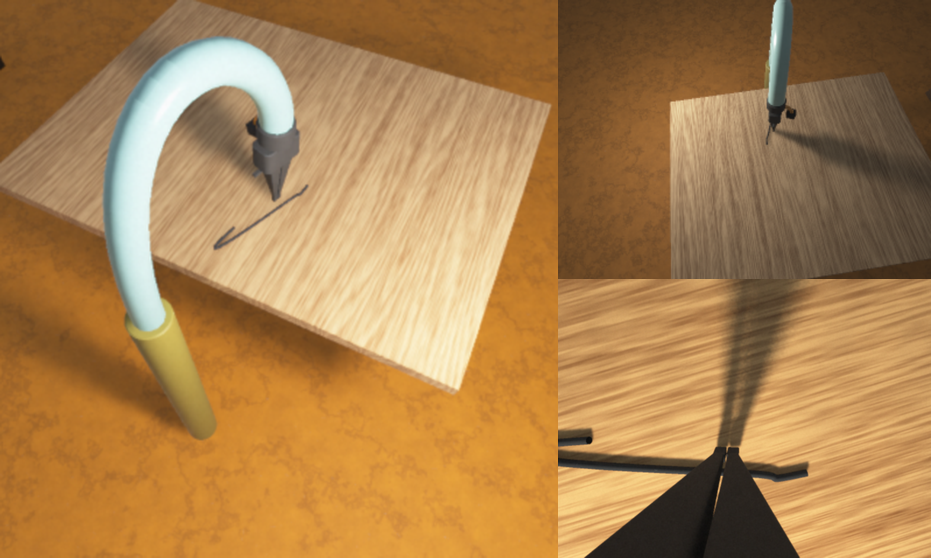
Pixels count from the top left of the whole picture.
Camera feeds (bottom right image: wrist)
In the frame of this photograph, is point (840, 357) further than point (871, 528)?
No

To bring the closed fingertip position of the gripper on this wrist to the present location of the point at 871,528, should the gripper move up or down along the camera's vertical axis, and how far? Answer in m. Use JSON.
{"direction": "down", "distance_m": 0.085}

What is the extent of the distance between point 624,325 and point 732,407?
0.108 m

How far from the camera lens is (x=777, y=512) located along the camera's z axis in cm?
16.8

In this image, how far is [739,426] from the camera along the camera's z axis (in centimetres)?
15.4

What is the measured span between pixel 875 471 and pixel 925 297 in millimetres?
161

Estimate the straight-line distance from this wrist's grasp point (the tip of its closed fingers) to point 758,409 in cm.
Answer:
4.6

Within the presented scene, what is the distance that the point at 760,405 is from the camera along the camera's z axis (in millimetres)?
152

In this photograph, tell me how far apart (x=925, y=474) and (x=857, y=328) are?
6.35 inches

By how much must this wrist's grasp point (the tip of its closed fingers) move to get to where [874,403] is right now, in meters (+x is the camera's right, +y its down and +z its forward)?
(0.135, -0.043, 0.007)

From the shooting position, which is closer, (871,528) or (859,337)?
(859,337)

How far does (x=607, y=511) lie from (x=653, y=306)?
185 mm

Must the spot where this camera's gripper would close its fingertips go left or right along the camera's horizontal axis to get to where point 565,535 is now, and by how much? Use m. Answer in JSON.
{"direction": "left", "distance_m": 0.150}

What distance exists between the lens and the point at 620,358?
13.9 centimetres

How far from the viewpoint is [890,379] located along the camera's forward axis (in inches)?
6.15

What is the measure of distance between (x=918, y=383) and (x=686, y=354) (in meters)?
0.211

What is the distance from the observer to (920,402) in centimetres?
16.1

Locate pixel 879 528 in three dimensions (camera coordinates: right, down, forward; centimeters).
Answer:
(14.0, 11.5, 17.8)

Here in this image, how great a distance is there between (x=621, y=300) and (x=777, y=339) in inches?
4.99

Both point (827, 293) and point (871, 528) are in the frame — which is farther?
point (871, 528)

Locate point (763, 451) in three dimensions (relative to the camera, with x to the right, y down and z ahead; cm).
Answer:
(1.8, 3.1, 15.9)

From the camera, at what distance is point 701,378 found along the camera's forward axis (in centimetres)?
14.6

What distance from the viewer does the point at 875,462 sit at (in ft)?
0.549

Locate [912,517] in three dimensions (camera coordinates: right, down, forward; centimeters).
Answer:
(17.6, 10.3, 17.9)

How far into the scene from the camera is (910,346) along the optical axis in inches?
6.02
